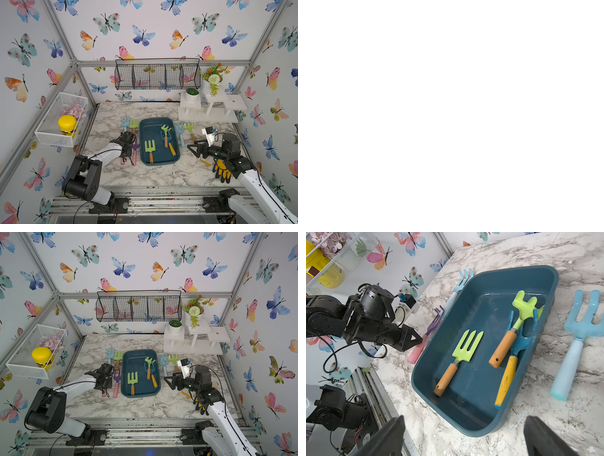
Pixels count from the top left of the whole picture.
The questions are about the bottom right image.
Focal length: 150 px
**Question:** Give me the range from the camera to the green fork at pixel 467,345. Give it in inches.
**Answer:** 16.1 inches, roughly.

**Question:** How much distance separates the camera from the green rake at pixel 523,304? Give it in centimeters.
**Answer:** 33.1 centimeters.

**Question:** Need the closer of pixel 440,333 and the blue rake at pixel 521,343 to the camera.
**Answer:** The closer one is the blue rake at pixel 521,343.

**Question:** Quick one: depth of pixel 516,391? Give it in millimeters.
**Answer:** It's about 253 millimeters away.

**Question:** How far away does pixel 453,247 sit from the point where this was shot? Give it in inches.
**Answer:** Approximately 32.1 inches.

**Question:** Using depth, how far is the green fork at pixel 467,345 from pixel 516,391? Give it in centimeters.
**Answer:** Around 18.3 centimeters, point to point.

